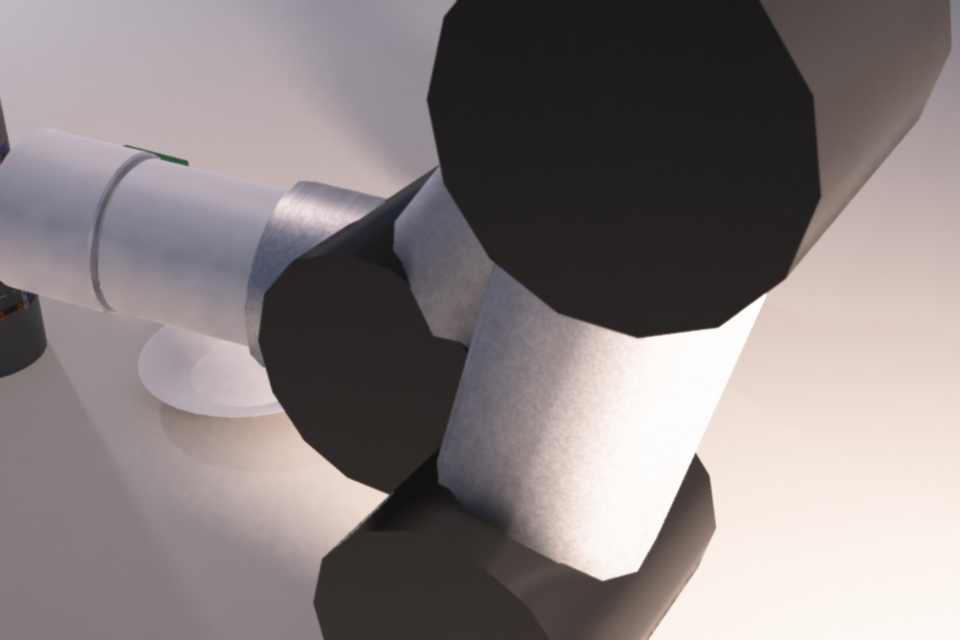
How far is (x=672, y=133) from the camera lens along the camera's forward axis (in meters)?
0.306

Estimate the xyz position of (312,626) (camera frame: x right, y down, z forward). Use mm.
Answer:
(-84, 154, 668)

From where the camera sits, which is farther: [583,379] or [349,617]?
[349,617]

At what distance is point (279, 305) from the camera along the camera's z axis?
1.646 ft

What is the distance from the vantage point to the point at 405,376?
0.483m

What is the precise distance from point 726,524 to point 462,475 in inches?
13.65

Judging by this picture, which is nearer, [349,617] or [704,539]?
[349,617]

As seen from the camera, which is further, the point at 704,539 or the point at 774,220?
the point at 704,539

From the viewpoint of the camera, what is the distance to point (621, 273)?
0.331m

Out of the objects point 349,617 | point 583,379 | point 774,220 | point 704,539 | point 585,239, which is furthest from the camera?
point 704,539

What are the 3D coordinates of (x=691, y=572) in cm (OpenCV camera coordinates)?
(7.9, 9.5, 49.9)

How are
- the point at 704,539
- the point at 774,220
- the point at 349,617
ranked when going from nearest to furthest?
the point at 774,220, the point at 349,617, the point at 704,539

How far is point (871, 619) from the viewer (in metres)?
0.674

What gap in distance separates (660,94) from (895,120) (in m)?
0.077

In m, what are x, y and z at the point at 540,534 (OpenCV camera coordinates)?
(0.019, 0.067, 0.416)

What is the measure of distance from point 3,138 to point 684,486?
0.519 m

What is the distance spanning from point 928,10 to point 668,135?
0.097 m

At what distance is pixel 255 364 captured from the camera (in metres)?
0.866

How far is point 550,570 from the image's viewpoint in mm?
418

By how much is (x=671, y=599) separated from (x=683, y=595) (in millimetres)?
213

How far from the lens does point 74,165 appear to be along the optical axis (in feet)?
1.778

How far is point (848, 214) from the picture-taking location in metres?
1.066

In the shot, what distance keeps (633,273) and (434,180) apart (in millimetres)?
136
